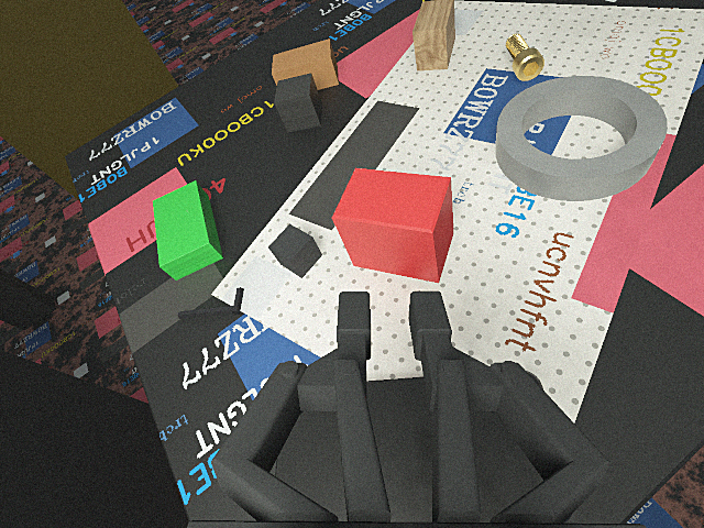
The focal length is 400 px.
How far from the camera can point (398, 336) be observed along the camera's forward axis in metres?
0.265

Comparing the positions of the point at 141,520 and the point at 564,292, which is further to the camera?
the point at 141,520

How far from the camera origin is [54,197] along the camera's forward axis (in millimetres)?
1680

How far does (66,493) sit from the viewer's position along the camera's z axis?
1.836 ft

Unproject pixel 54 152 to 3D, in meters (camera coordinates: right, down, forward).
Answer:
(-1.026, -0.385, 1.364)

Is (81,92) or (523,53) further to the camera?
(81,92)

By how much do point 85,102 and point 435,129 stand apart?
4.692 feet

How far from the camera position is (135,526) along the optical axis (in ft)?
2.079

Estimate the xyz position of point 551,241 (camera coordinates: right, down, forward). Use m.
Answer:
(0.139, -0.016, 0.275)

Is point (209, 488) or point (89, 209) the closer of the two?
point (209, 488)

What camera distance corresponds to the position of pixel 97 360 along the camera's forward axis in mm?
1163

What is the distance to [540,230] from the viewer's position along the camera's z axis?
0.924 feet

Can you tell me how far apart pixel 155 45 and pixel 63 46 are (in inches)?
48.47

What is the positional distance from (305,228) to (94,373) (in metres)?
1.123

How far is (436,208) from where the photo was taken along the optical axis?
236mm

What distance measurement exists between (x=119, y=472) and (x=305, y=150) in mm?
657

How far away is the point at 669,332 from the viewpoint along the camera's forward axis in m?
0.228
